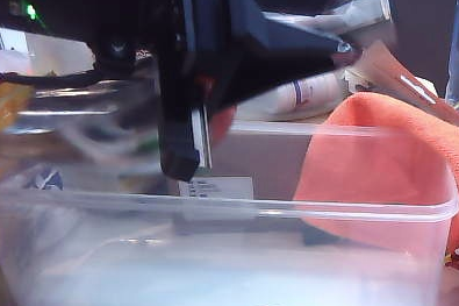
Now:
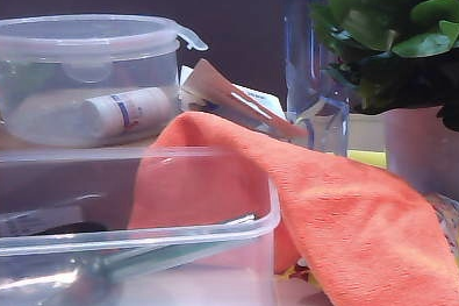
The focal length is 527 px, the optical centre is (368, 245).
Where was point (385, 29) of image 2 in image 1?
out of view
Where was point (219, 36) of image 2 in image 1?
hidden
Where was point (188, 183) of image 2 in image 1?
[352, 162]
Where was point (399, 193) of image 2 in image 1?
out of view
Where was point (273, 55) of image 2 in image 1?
[428, 40]
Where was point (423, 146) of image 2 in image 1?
out of view
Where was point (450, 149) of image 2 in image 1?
out of view
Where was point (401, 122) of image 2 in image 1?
out of view
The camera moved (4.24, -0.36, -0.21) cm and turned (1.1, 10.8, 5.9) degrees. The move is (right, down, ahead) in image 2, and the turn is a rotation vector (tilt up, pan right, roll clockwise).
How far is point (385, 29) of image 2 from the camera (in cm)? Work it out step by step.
Match in image 1: out of view, so can't triangulate
Depth ≈ 35.9 cm
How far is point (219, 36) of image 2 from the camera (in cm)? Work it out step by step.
Match in image 1: hidden, so can't triangulate
Depth ≈ 65.0 cm
